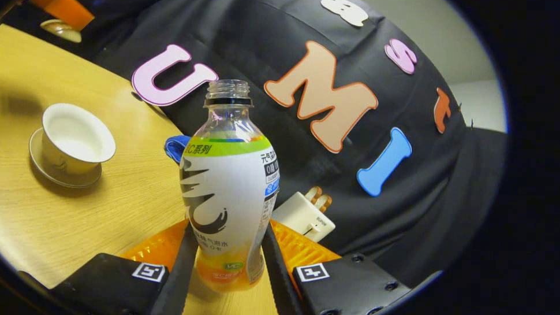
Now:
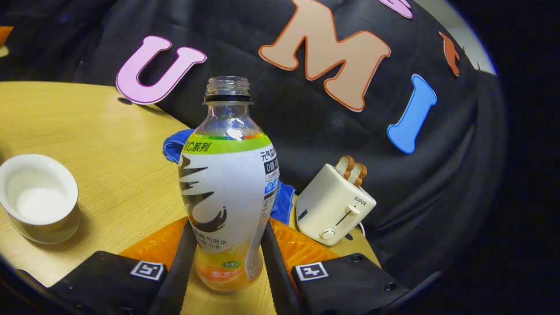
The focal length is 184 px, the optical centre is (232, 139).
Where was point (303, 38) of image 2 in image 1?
[305, 81]
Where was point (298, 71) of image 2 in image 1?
[292, 109]
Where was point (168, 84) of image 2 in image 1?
[178, 93]
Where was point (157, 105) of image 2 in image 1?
[162, 109]
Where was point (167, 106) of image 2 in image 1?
[171, 113]
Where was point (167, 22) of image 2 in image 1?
[193, 36]
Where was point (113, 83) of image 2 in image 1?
[129, 77]
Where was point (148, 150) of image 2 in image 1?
[148, 141]
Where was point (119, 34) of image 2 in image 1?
[147, 34]
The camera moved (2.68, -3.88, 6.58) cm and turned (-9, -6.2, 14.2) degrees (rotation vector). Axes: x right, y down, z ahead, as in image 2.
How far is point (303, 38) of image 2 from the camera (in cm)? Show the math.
Match in image 1: (305, 81)
Lens distortion: too large to triangulate
Depth by eye ≈ 45.5 cm
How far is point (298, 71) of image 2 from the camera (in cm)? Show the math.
Match in image 1: (292, 109)
Lens distortion: too large to triangulate
Depth by eye ≈ 49.3 cm
